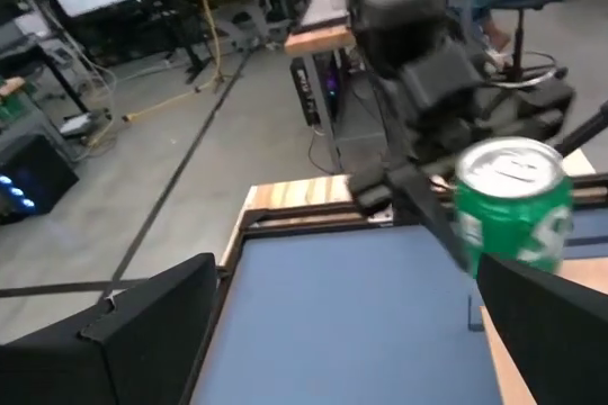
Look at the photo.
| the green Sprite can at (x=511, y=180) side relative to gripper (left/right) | Right. |
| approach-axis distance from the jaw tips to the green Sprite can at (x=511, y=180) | 13cm. |
